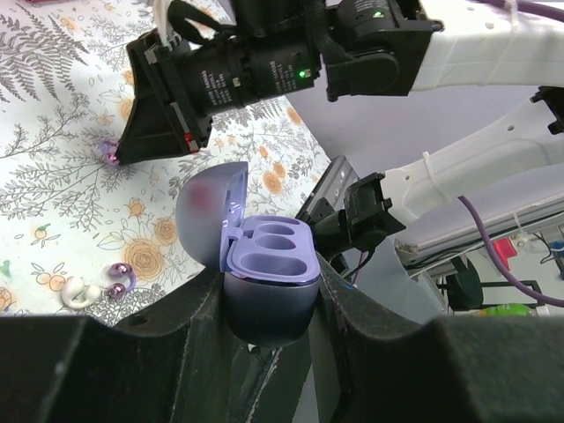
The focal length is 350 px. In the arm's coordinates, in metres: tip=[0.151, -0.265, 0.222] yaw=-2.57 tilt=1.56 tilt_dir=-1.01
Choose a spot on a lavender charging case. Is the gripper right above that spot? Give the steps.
Lavender charging case: at (265, 256)
Going straight down, the gripper lands at: (80, 354)
Error right in the image ≈ -0.032 m (measured in the arm's xy plane; from this camera angle, the point appears right of the landing spot)
Error up in the image ≈ -0.027 m (measured in the arm's xy plane; from this camera angle, the point appears above the landing spot)
Image right, in the arm's axes = (cos(yaw), sin(yaw)) = (cos(-2.57), sin(-2.57)) = (-0.841, -0.541)
Image up, in the arm's axes = (-sin(yaw), cos(yaw)) = (0.541, -0.841)
Move = error right · image right + error up · image up = -0.032 · (-0.841, -0.541) + (-0.027) · (0.541, -0.841) = (0.012, 0.040) m
New position = tip + move = (0.151, -0.265) + (0.012, 0.040) = (0.163, -0.225) m
Distance to move = √(0.012² + 0.040²) = 0.042 m
Lined up (within 0.02 m)? 0.042 ≥ 0.02, so no
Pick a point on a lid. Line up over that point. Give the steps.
Lid: at (210, 204)
Going straight down, the gripper lands at: (80, 354)
Error right in the image ≈ -0.047 m (measured in the arm's xy plane; from this camera angle, the point appears right of the landing spot)
Error up in the image ≈ -0.012 m (measured in the arm's xy plane; from this camera angle, the point appears above the landing spot)
Image right, in the arm's axes = (cos(yaw), sin(yaw)) = (cos(-2.57), sin(-2.57)) = (-0.841, -0.541)
Image up, in the arm's axes = (-sin(yaw), cos(yaw)) = (0.541, -0.841)
Move = error right · image right + error up · image up = -0.047 · (-0.841, -0.541) + (-0.012) · (0.541, -0.841) = (0.033, 0.036) m
New position = tip + move = (0.151, -0.265) + (0.033, 0.036) = (0.184, -0.229) m
Distance to move = √(0.033² + 0.036²) = 0.049 m
Lined up already (within 0.02 m)? 0.049 ≥ 0.02, so no
